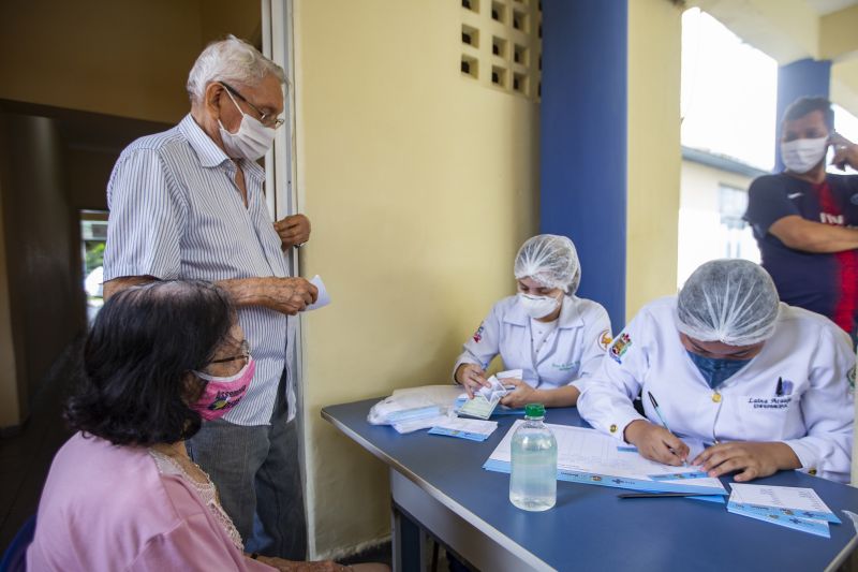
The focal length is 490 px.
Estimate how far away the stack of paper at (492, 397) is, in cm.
172.8
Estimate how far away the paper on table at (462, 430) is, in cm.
154.3
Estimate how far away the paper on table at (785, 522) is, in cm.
100.7
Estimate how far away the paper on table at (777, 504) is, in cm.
108.9
